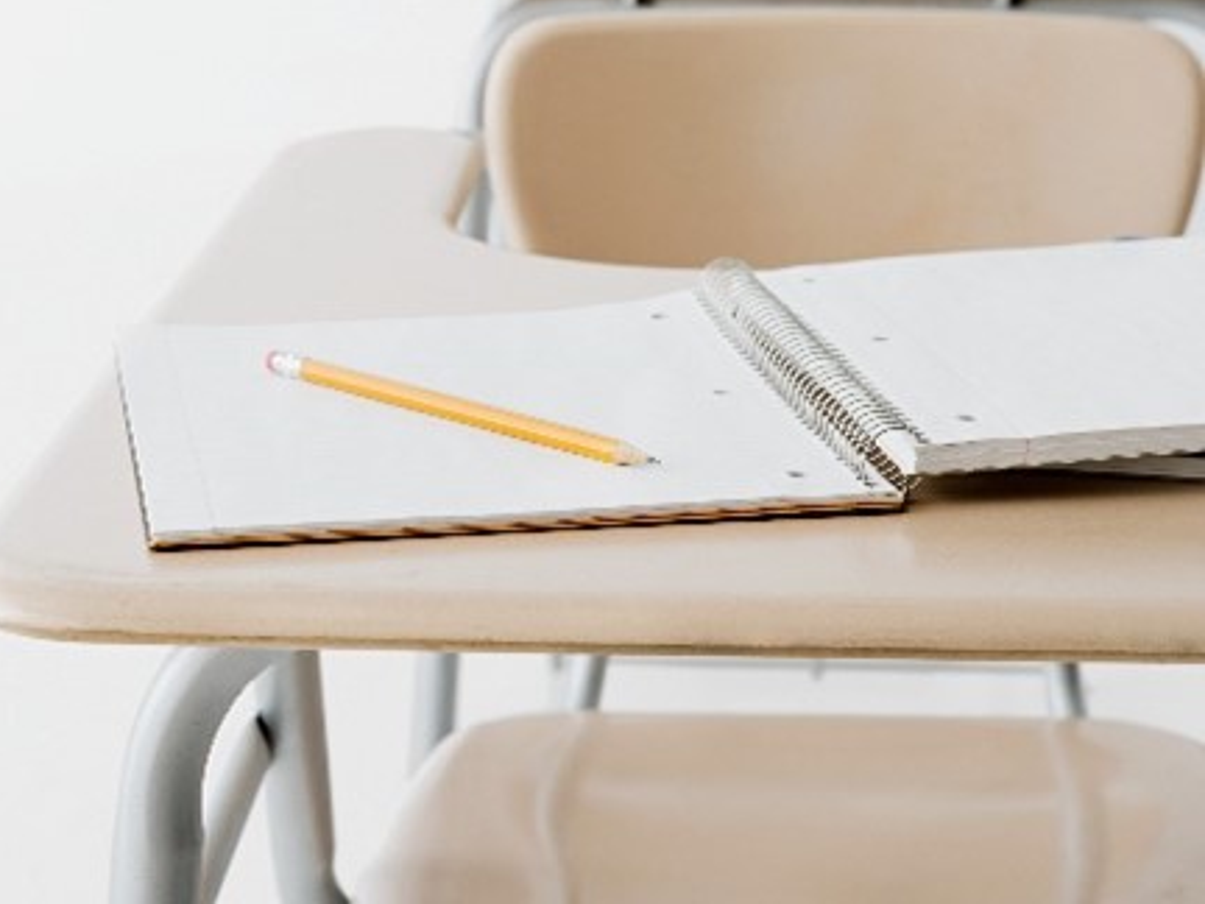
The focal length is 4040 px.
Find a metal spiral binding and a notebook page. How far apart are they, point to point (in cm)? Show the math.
Metal spiral binding: at (807, 372), depth ≈ 117.3 cm
Notebook page: at (450, 467), depth ≈ 113.1 cm
Gap across the image ≈ 10.6 cm
Depth gap = 117.3 − 113.1 = 4.2 cm
Total distance = √(gap across the image² + depth gap²) = √(10.6² + 4.2²) = 11.4 cm
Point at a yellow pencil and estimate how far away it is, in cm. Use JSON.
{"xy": [458, 408], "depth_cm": 115.7}
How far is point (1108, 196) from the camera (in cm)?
164.7
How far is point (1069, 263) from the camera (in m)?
1.264
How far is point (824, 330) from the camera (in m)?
1.212
